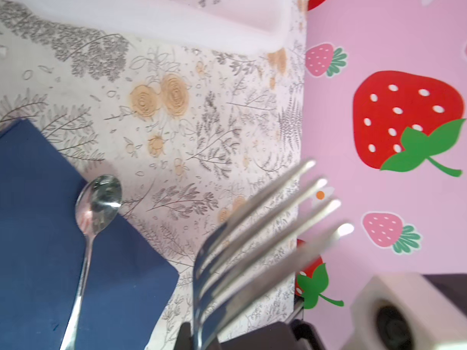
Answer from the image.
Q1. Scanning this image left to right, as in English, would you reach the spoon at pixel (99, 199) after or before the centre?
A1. before

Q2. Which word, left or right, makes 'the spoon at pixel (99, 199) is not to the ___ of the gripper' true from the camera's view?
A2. right

